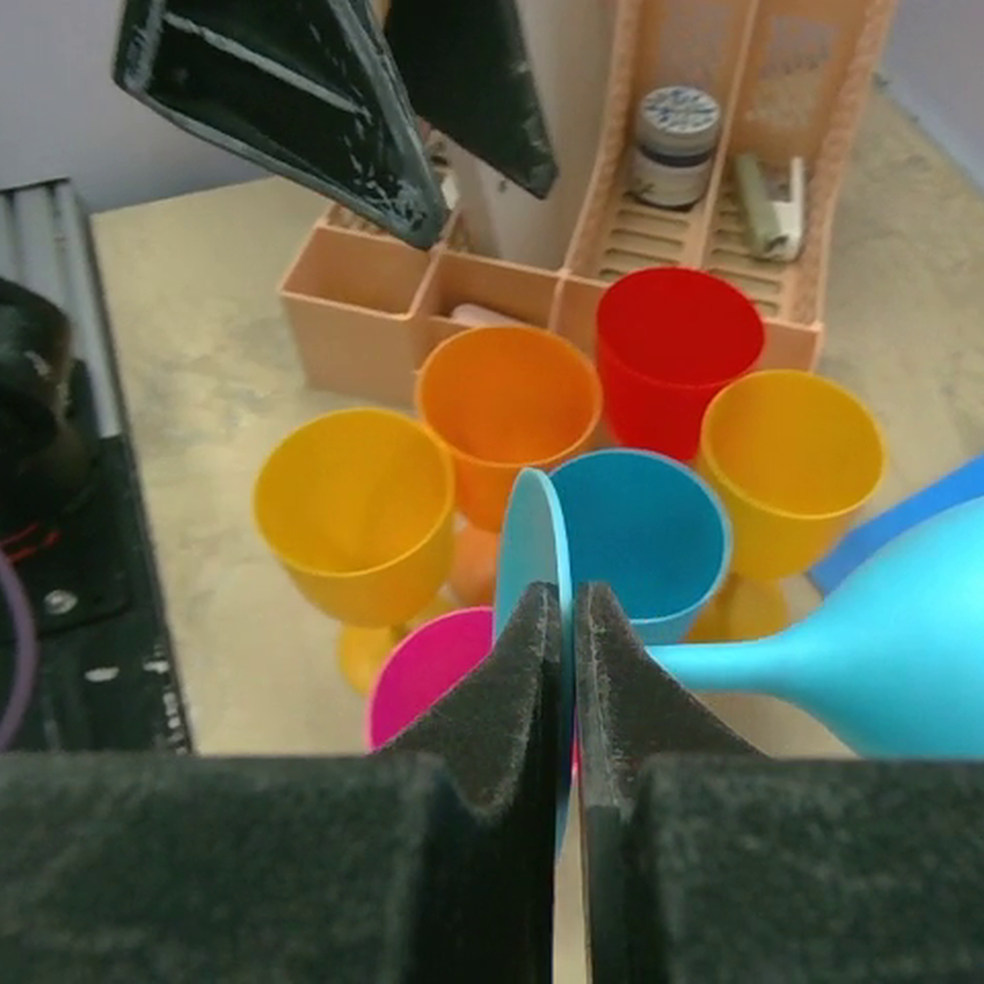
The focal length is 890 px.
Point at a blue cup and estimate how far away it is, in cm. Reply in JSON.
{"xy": [642, 513], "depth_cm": 40.8}
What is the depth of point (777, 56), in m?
0.656
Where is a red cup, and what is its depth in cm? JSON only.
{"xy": [679, 322], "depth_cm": 47.2}
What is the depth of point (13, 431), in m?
0.442
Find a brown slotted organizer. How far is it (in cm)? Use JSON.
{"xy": [782, 56], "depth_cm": 65.6}
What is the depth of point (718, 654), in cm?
17.3
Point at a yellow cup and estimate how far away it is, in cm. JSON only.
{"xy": [353, 490], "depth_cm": 41.4}
